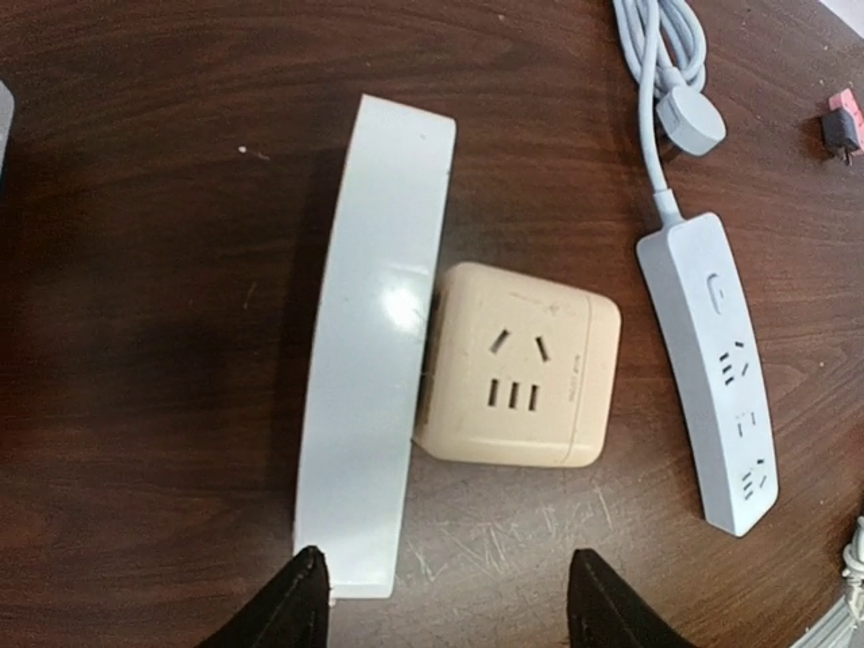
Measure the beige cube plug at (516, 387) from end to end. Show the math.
True span ≈ 5.6 cm
Opposite edges: (505, 465), (534, 277)
Span in pixels = √((534 - 505)² + (465 - 277)²) = 190 px
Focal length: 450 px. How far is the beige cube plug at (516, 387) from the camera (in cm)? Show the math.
Depth = focal length × true span / span in pixels = 450 × 5.6 / 190 = 13.3 cm
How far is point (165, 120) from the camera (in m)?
0.148
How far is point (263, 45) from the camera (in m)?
0.160
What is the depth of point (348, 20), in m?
0.170
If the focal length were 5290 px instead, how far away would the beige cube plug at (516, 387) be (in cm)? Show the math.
Depth = focal length × true span / span in pixels = 5290 × 5.6 / 190 = 155.9 cm
